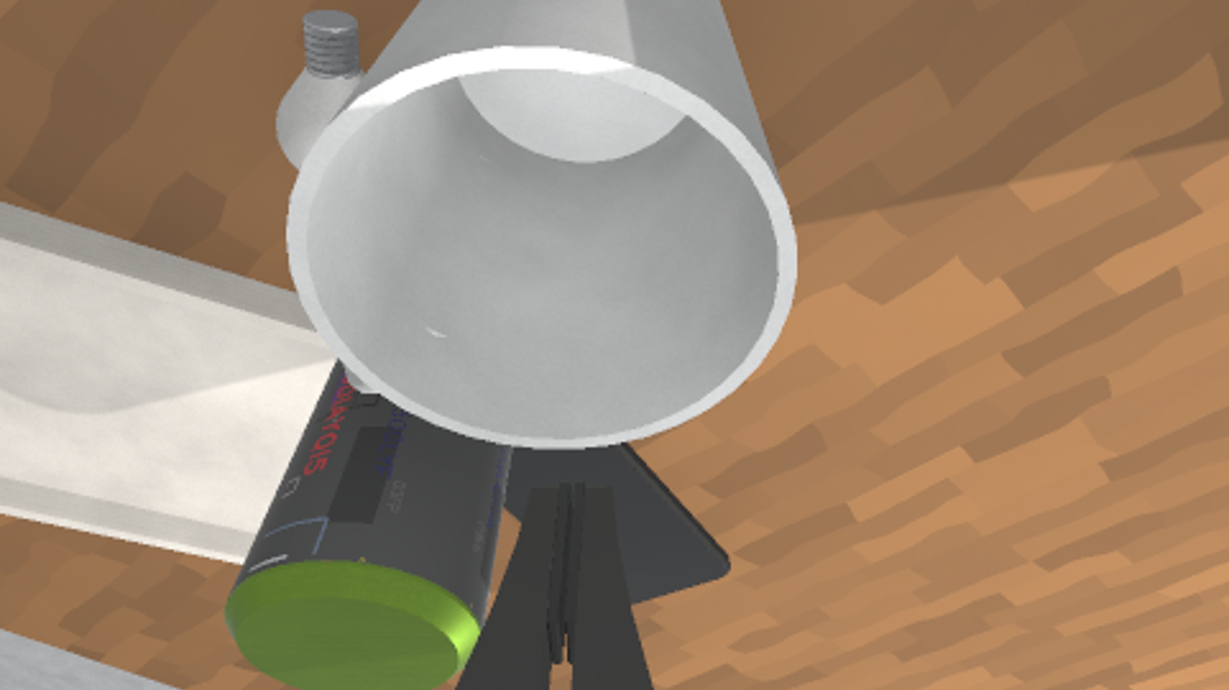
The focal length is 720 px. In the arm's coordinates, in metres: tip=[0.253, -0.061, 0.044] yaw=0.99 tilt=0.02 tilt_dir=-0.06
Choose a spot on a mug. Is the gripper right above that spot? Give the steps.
Mug: at (550, 190)
Going straight down, the gripper lands at: (601, 108)
Offset right in the picture ≈ -0.015 m
Offset up in the picture ≈ -0.017 m
Picture right, in the arm's axes = (cos(yaw), sin(yaw)) = (cos(0.99), sin(0.99)) = (0.549, 0.836)
Picture up, in the arm's axes = (-sin(yaw), cos(yaw)) = (-0.836, 0.549)
Move = offset right × picture right + offset up × picture up = -0.015 × (0.549, 0.836) + (-0.017) × (-0.836, 0.549) = (0.006, -0.022) m
New position = tip + move = (0.253, -0.061) + (0.006, -0.022) = (0.259, -0.083) m
Length of the move = √(0.006² + (-0.022)²) = 0.023 m
Lined up (within 0.02 m)? 0.023 ≥ 0.02, so no
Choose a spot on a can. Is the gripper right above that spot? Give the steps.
Can: at (371, 553)
Going straight down, the gripper lands at: (601, 108)
Offset right in the picture ≈ -0.042 m
Offset up in the picture ≈ -0.037 m
Picture right, in the arm's axes = (cos(yaw), sin(yaw)) = (cos(0.99), sin(0.99)) = (0.549, 0.836)
Picture up, in the arm's axes = (-sin(yaw), cos(yaw)) = (-0.836, 0.549)
Move = offset right × picture right + offset up × picture up = -0.042 × (0.549, 0.836) + (-0.037) × (-0.836, 0.549) = (0.008, -0.055) m
New position = tip + move = (0.253, -0.061) + (0.008, -0.055) = (0.261, -0.116) m
Length of the move = √(0.008² + (-0.055)²) = 0.056 m
Lined up (within 0.02 m)? 0.056 ≥ 0.02, so no
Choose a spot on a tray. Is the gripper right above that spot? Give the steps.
Tray: at (136, 387)
Going straight down, the gripper lands at: (601, 108)
Offset right in the picture ≈ -0.190 m
Offset up in the picture ≈ -0.125 m
Picture right, in the arm's axes = (cos(yaw), sin(yaw)) = (cos(0.99), sin(0.99)) = (0.549, 0.836)
Picture up, in the arm's axes = (-sin(yaw), cos(yaw)) = (-0.836, 0.549)
Move = offset right × picture right + offset up × picture up = -0.190 × (0.549, 0.836) + (-0.125) × (-0.836, 0.549) = (0.000, -0.227) m
New position = tip + move = (0.253, -0.061) + (0.000, -0.227) = (0.253, -0.288) m
Length of the move = √(0.000² + (-0.227)²) = 0.227 m
Lined up (within 0.02 m)? 0.227 ≥ 0.02, so no
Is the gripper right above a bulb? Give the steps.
Bulb: at (320, 83)
Going straight down, the gripper lands at: (601, 108)
Offset right in the picture ≈ -0.075 m
Offset up in the picture ≈ 0.016 m
Picture right, in the arm's axes = (cos(yaw), sin(yaw)) = (cos(0.99), sin(0.99)) = (0.549, 0.836)
Picture up, in the arm's axes = (-sin(yaw), cos(yaw)) = (-0.836, 0.549)
Move = offset right × picture right + offset up × picture up = -0.075 × (0.549, 0.836) + 0.016 × (-0.836, 0.549) = (-0.055, -0.054) m
New position = tip + move = (0.253, -0.061) + (-0.055, -0.054) = (0.198, -0.115) m
Length of the move = √((-0.055)² + (-0.054)²) = 0.077 m
Lined up (within 0.02 m)? 0.077 ≥ 0.02, so no
